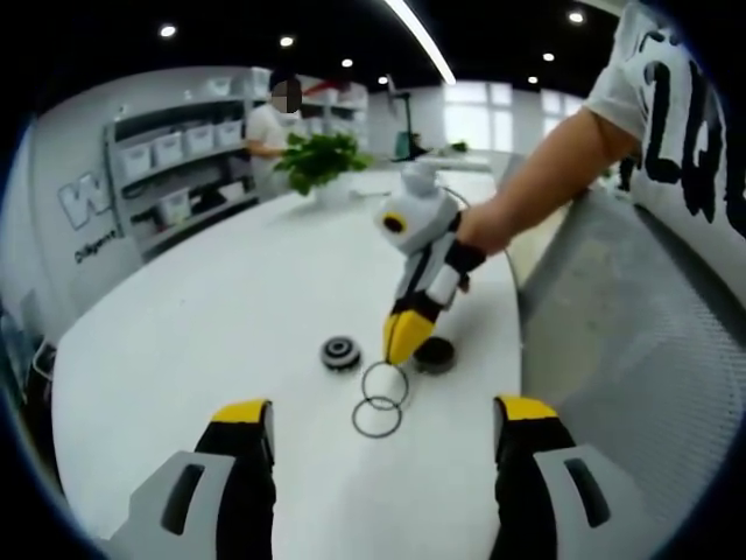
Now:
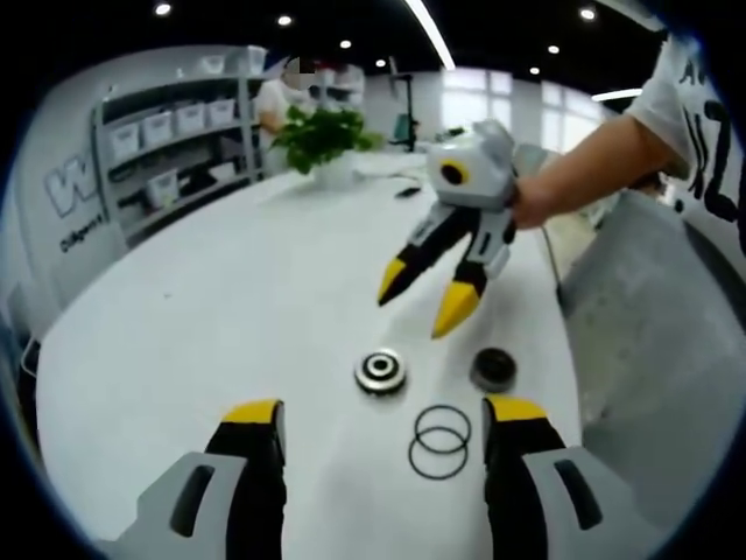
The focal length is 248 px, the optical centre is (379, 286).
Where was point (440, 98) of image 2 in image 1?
[442, 113]
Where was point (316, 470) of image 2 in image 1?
[283, 423]
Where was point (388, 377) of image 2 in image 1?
[344, 355]
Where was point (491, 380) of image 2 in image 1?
[430, 363]
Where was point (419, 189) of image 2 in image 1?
hidden
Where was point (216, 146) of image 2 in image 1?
[225, 166]
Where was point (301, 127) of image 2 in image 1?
[300, 152]
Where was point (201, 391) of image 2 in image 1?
[207, 369]
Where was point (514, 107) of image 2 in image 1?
[515, 117]
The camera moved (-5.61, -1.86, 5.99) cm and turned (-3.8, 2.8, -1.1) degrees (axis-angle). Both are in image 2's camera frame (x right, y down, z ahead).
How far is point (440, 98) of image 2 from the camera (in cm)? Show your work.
Match in image 1: (442, 113)
Lens distortion: too large to triangulate
Depth ~ 363.9 cm
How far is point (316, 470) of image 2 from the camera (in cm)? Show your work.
Match in image 1: (283, 423)
Lens distortion: too large to triangulate
Depth ~ 13.8 cm
